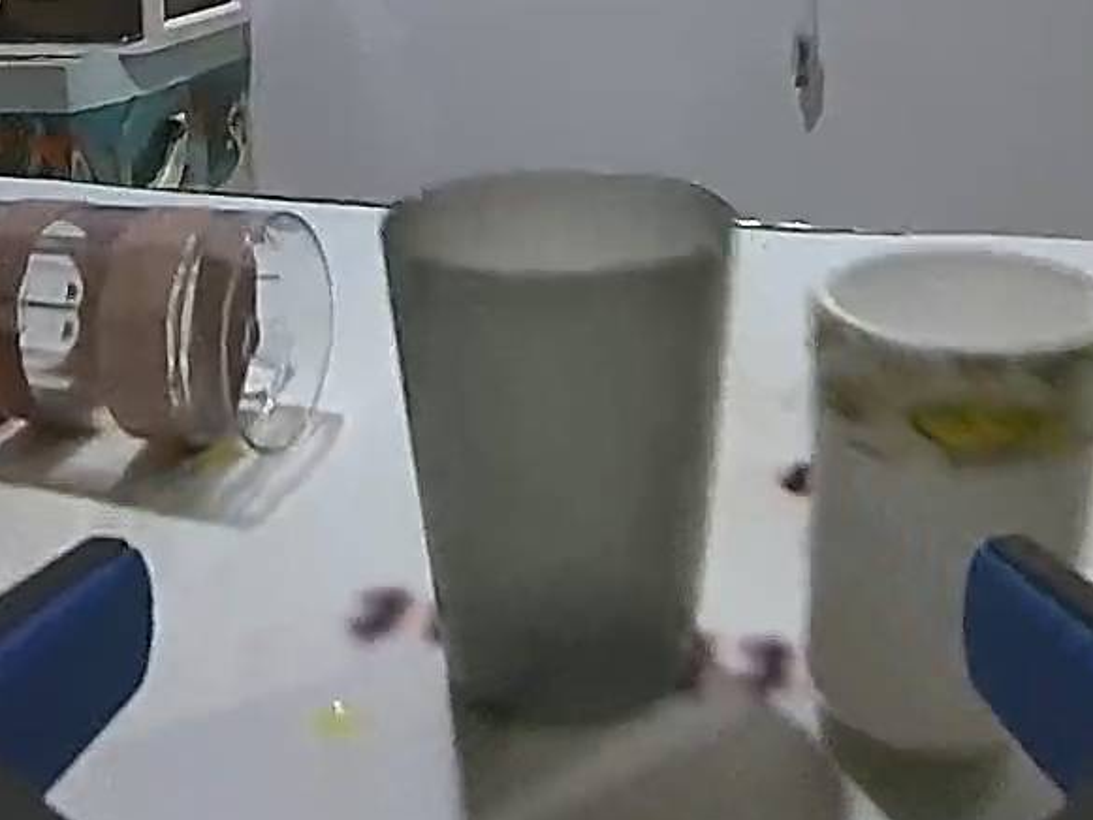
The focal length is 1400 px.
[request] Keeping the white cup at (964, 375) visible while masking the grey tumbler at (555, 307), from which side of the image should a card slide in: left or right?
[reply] left
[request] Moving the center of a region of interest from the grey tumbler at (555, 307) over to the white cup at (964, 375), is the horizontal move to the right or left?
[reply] right
